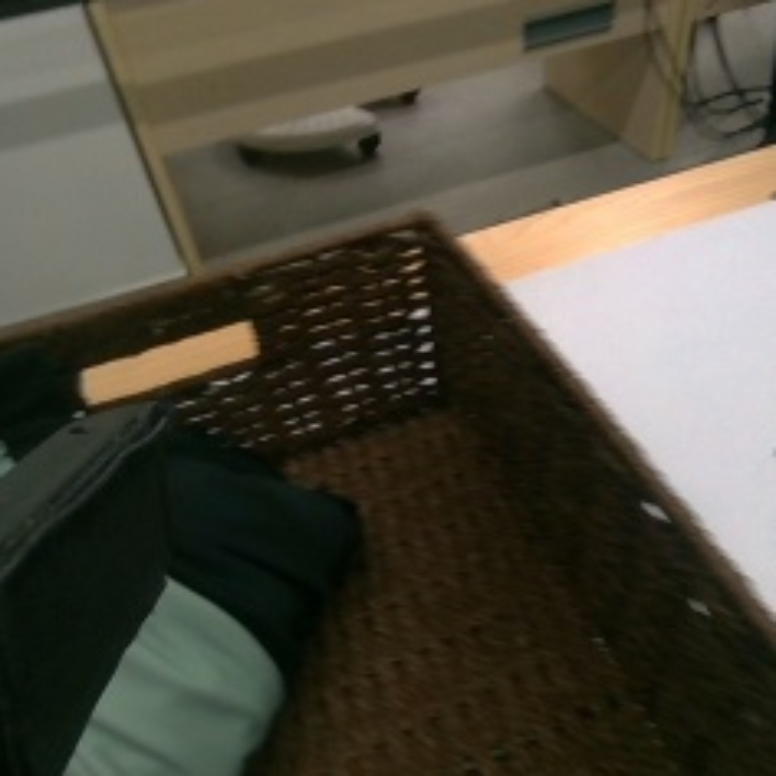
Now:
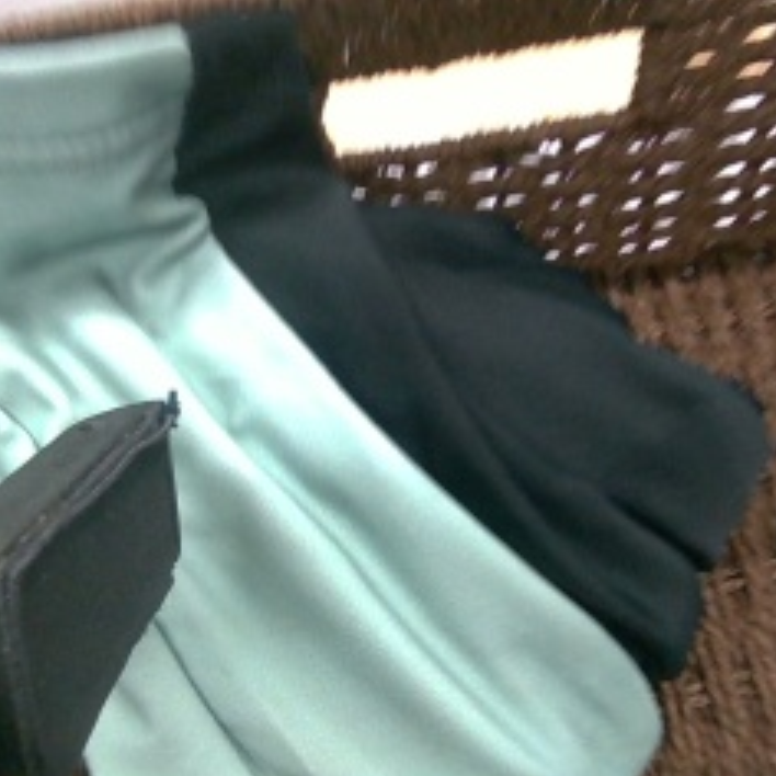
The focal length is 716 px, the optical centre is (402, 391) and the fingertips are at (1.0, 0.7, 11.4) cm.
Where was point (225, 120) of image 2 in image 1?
[11, 399]
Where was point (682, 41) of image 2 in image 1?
[270, 321]
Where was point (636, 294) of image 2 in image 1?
[304, 459]
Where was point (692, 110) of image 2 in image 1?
[295, 352]
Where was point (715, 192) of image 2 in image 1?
[333, 391]
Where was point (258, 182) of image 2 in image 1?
[38, 427]
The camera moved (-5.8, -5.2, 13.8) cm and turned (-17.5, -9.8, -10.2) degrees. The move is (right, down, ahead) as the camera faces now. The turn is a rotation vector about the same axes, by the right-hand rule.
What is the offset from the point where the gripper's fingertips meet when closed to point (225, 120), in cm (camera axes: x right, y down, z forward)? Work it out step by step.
Match in image 1: (11, 399)
Lens distortion: too large to triangulate
Depth: about 14.6 cm
Right of the camera = (x - centre x) * depth / focal length = (225 - 402) * 14.6 / 716 = -3.6 cm
Down from the camera = (y - centre y) * depth / focal length = (120 - 391) * 14.6 / 716 = -5.5 cm
Offset = (right, down, depth) - fingertips = (-3.6, -5.5, 14.6) - (1.0, 0.7, 11.4) = (-4.6, -6.2, 3.2) cm
Would closing now pinch that exact spot? no
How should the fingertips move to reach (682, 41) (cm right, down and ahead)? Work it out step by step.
Match in image 1: (270, 321)
Lens distortion: small
Without the rotation = (270, 321) rotated by (17.5, 9.8, 10.2) degrees = (424, 76)
Parallax in x = 424 - 682 = -258 px
Pixels from centre = 424 - 402 = 22 px
Depth = (focal length * move right - pixels from centre * move ahead) / parallax = (716 * (-5.8) - 22 * 13.8) / (-258) = (-4152.8 - 303.6) / (-258) = -4456.4 / (-258) = 17.3 cm
Right of the camera = (x - centre x) * depth / focal length = (682 - 402) * 17.3 / 716 = 6.8 cm
Down from the camera = (y - centre y) * depth / focal length = (41 - 391) * 17.3 / 716 = -8.5 cm
Offset = (right, down, depth) - fingertips = (6.8, -8.5, 17.3) - (1.0, 0.7, 11.4) = (5.8, -9.2, 5.9) cm
Would closing now pinch that exact spot? no
